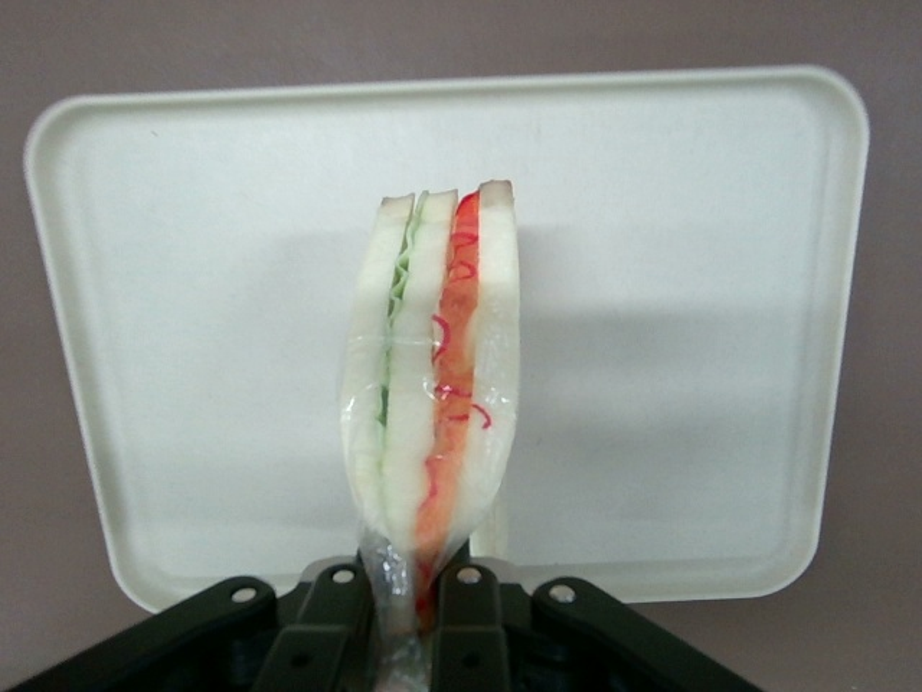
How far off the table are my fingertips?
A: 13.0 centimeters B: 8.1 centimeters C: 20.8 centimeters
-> A: 13.0 centimeters
